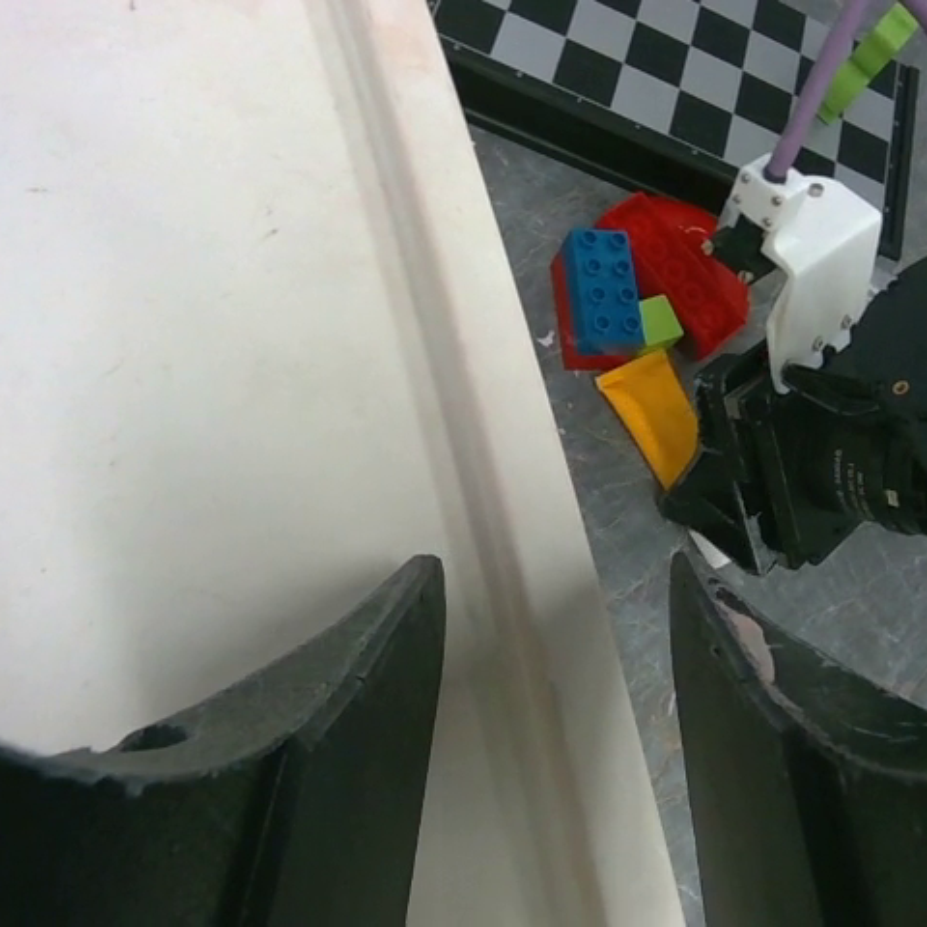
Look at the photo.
The blue brick at (603,294) measures 3.6cm across.
In the real world, the longest dimension of the blue brick at (603,294) is about 6.4cm.
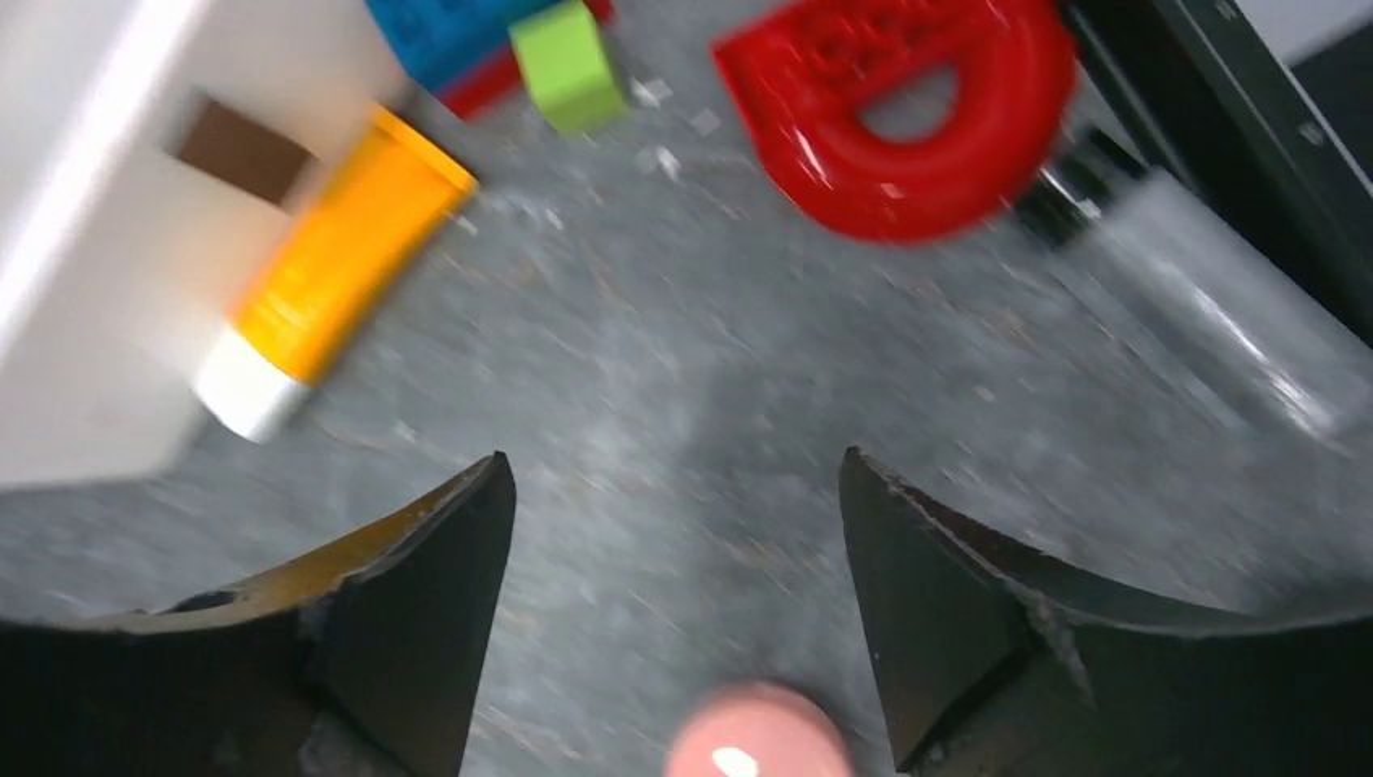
The white cap at (250,392) measures 3.4cm across.
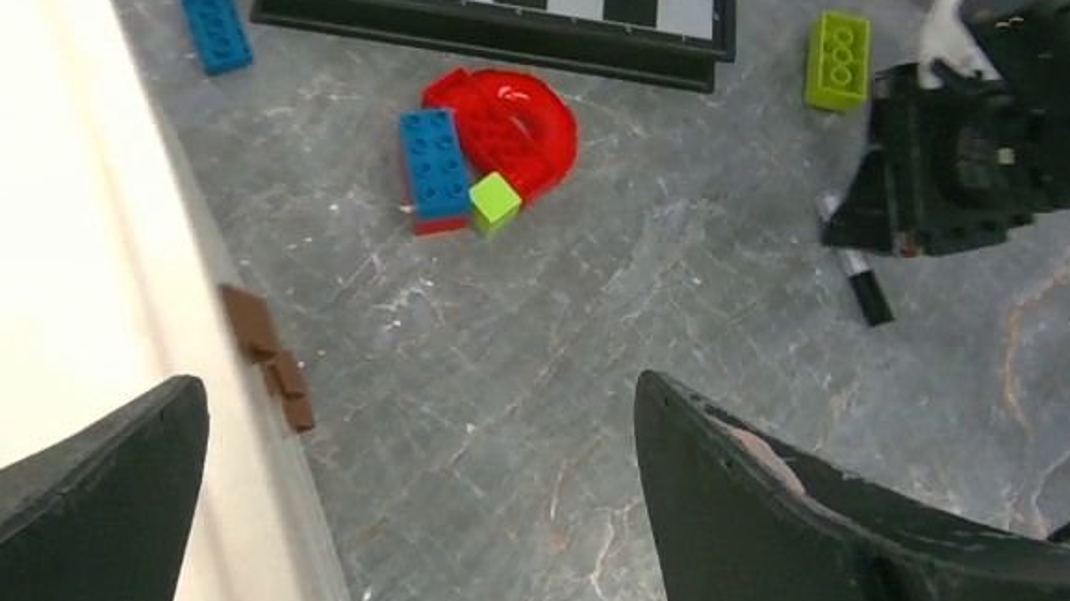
The lime brick at (839,38) measures 4.0cm across.
